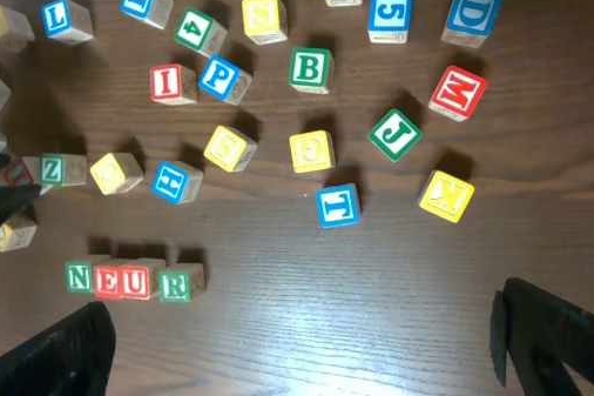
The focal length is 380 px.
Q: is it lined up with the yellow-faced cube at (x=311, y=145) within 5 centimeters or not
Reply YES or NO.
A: YES
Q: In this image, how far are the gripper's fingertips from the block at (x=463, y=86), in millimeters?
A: ~241 millimeters
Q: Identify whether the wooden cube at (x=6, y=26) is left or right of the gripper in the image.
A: Left
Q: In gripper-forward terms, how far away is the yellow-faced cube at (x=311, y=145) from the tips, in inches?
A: ~8.6 inches
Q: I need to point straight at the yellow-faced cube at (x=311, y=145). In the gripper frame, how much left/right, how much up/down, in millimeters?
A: 13 millimeters to the right and 28 millimeters down
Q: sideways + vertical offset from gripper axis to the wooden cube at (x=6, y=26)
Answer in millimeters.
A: 288 millimeters to the left and 57 millimeters up
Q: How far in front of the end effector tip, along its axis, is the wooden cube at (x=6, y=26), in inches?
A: ~13.1 inches
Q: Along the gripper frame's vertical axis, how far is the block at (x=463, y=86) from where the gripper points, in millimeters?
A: 21 millimeters up
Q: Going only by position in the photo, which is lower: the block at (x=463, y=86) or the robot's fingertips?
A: The robot's fingertips
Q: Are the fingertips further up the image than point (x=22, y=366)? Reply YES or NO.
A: YES
